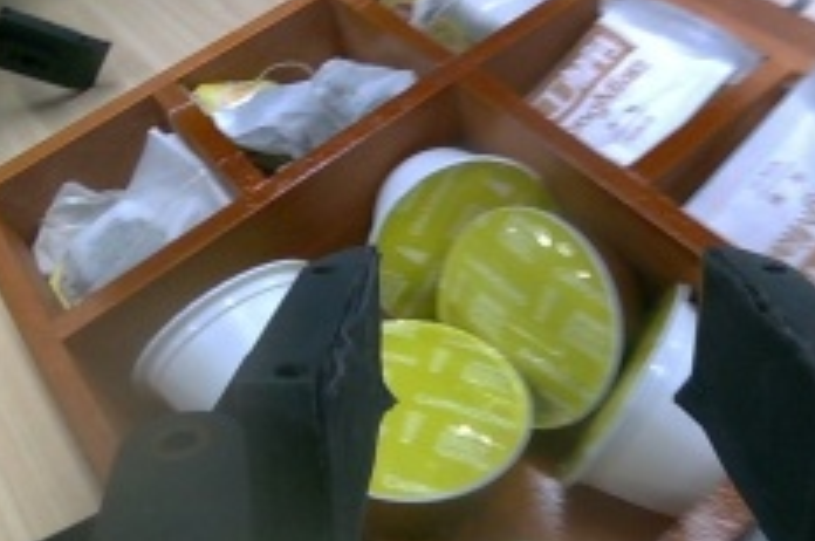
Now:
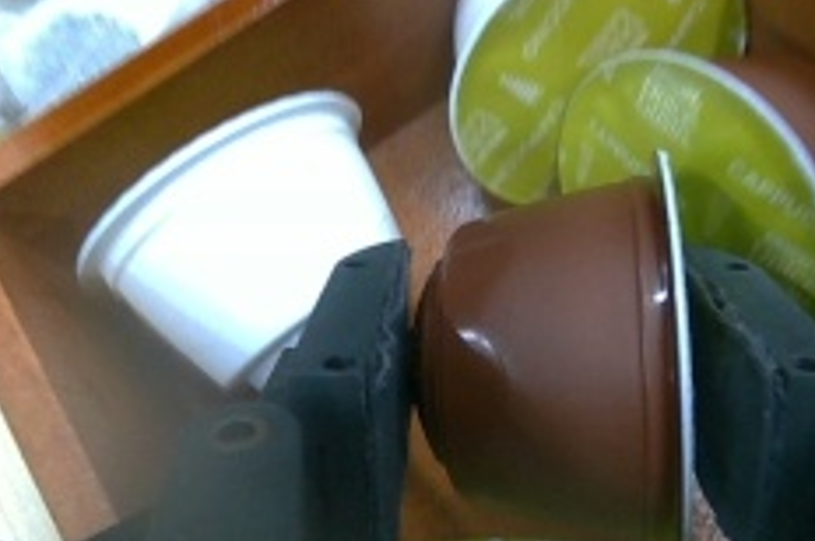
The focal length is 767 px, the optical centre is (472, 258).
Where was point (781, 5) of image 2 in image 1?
[569, 196]
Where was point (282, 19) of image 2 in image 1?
[262, 219]
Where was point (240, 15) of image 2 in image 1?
[236, 217]
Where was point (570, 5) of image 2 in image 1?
[438, 203]
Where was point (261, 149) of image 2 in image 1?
[248, 296]
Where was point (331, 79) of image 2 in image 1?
[294, 252]
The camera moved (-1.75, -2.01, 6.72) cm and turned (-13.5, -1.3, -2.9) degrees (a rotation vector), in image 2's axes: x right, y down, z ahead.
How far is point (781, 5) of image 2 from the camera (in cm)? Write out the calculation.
Same point in image 1: (569, 196)
Lens distortion: small
Corrected for the turn = (569, 196) rotated by (13.5, 1.3, 2.9) degrees = (600, 12)
Shift in x = 600 − 781 = -181 px
Pixels from centre = 600 − 472 = 128 px
Depth = (focal length × move right − pixels from centre × move ahead) / shift = (767 × (-1.75) − 128 × 6.72) / (-181) = (-1342.25 − 860.16) / (-181) = -2202.41 / (-181) = 12.2 cm
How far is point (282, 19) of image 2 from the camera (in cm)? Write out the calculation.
Same point in image 1: (262, 219)
Lens distortion: small
Corrected for the turn = (262, 219) rotated by (13.5, 1.3, 2.9) degrees = (279, 22)
Shift in x = 279 − 282 = -3 px, too small to triangulate
Estimated depth ≈ 12.1 cm
